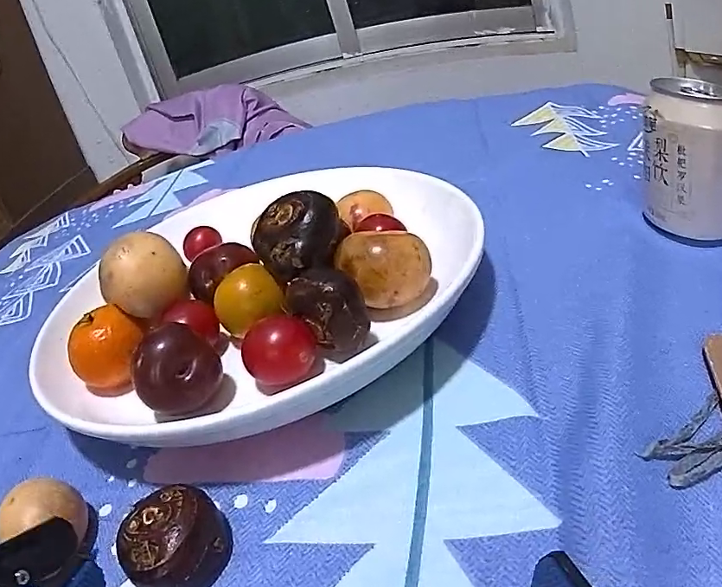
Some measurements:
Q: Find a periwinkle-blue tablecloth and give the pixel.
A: x=534, y=356
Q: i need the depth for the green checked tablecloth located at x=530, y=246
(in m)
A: There isn't a green checked tablecloth in this view.
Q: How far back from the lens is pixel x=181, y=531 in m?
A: roughly 0.156 m
